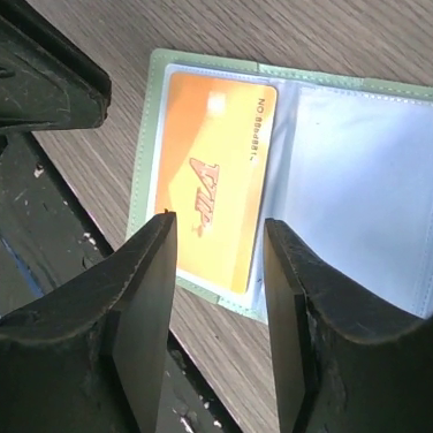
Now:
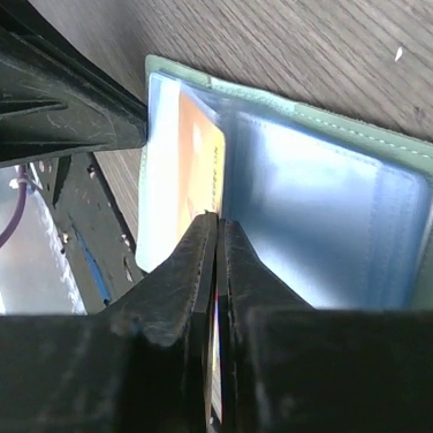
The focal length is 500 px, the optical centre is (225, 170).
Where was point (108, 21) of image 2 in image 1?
[95, 14]
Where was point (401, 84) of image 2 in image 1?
out of view
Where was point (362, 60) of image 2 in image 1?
[430, 64]
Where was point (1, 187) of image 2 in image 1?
out of view
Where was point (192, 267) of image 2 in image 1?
on the gripper
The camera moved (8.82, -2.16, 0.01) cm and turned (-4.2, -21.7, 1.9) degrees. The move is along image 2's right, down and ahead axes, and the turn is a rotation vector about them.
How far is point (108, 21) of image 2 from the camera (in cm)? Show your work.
Same point in image 1: (95, 14)
Lens distortion: small
Corrected for the turn = (95, 14) rotated by (4.2, 21.7, -1.9) degrees = (281, -21)
Disparity in x = 281 − 108 = 173 px
Pixels from centre = 281 − 225 = 56 px
Depth = (focal length × move right − pixels from centre × move ahead) / disparity = (500 × 8.82 − 56 × 0.01) / 173 = (4410 − 0.56) / 173 = 4409.44 / 173 = 25.5 cm
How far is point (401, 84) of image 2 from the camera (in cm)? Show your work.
Same point in image 1: out of view, so can't triangulate
Estimated depth ≈ 11.7 cm
